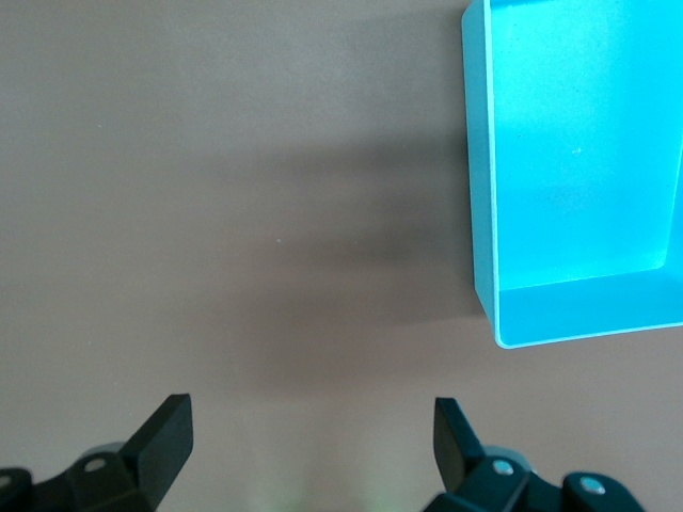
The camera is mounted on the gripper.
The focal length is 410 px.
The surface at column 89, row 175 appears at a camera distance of 44.1 cm.
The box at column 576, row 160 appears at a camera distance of 43.3 cm.
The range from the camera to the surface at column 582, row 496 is 9.3 cm.
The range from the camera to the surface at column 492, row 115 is 32.8 cm.
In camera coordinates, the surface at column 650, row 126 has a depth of 42.0 cm.
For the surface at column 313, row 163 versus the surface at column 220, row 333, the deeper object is the surface at column 220, row 333.
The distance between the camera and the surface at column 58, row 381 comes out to 53.9 cm.
